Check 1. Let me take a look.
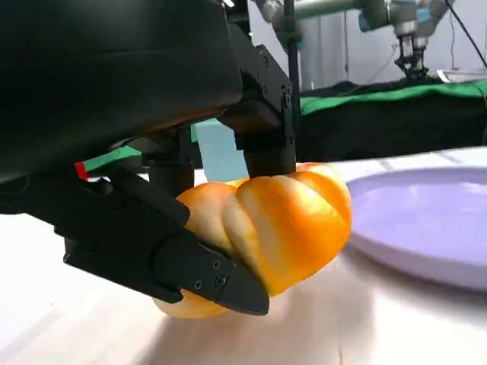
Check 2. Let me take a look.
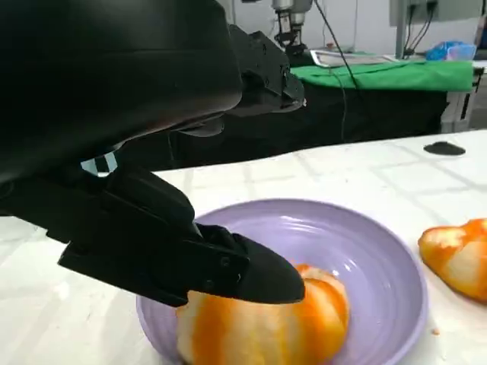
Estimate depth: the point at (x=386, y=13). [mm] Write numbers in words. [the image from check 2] one thousand eight hundred sixty-seven millimetres
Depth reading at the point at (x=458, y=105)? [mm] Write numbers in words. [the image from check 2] seven hundred sixty-four millimetres
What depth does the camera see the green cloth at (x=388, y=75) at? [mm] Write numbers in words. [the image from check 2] seven hundred forty-two millimetres
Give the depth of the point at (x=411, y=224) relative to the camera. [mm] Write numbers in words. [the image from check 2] two hundred ninety-seven millimetres
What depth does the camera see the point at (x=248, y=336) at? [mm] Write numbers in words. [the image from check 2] one hundred forty-three millimetres
